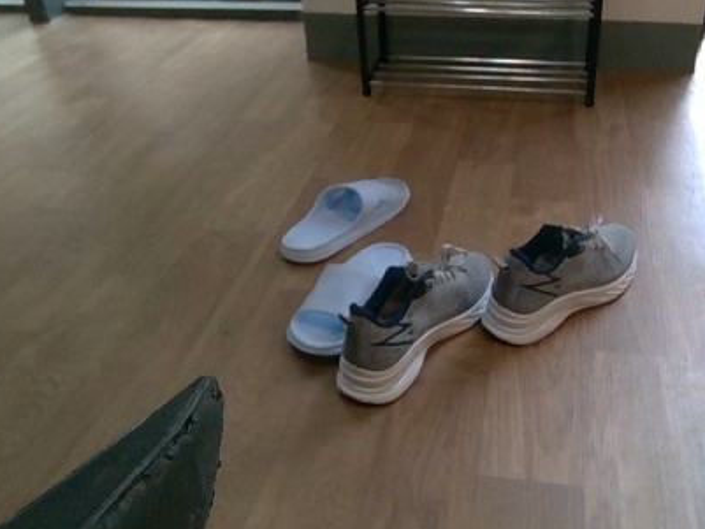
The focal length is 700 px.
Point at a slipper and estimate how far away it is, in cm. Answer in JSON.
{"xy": [347, 210], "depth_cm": 106.7}
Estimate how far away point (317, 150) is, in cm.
133.7
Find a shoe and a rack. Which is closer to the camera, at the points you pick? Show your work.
Shoe: at (422, 304), depth ≈ 79.4 cm
Rack: at (382, 2), depth ≈ 158.0 cm
Comparison: 79.4 < 158.0
Answer: shoe
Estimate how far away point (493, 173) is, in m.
1.251
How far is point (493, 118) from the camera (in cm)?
146.4
